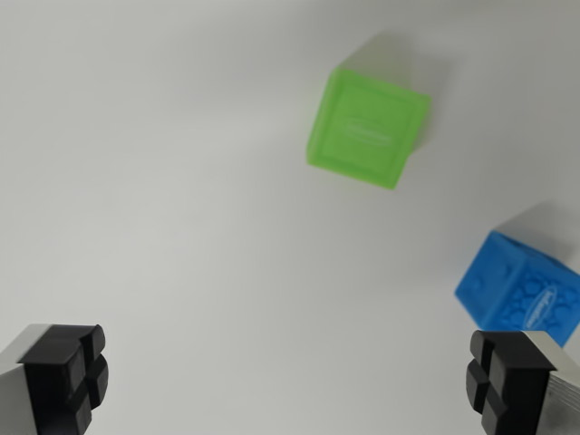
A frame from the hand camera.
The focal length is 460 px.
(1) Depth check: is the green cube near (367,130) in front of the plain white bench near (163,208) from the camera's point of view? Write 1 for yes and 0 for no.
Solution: 1
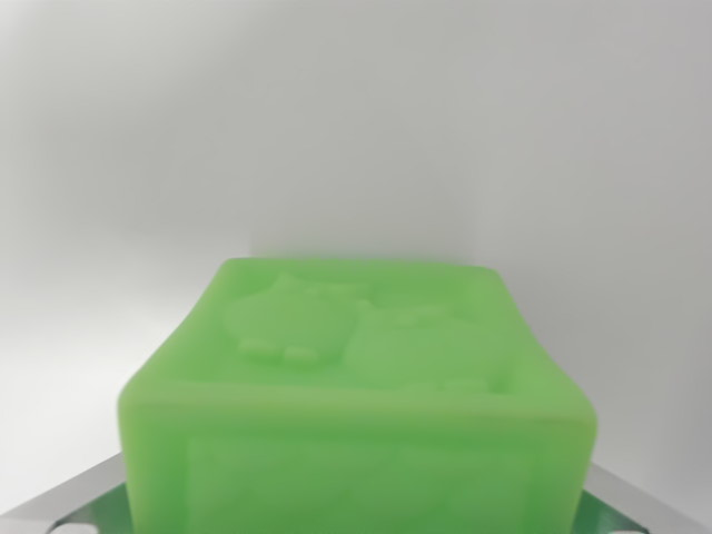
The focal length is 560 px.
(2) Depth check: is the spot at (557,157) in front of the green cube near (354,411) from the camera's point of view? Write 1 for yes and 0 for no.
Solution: 0
